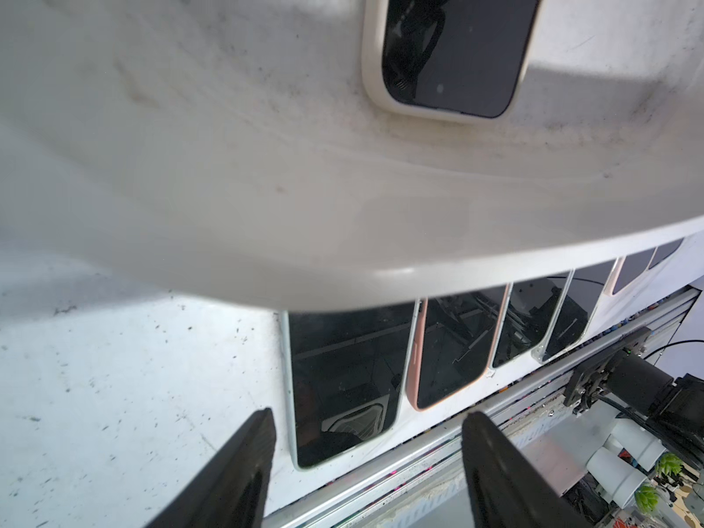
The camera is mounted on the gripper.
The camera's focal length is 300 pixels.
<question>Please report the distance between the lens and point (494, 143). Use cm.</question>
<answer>roughly 14.6 cm</answer>
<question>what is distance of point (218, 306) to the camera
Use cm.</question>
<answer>roughly 12.9 cm</answer>
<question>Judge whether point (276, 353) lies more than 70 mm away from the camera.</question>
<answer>yes</answer>
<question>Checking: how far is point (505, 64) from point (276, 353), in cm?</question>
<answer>roughly 16.5 cm</answer>
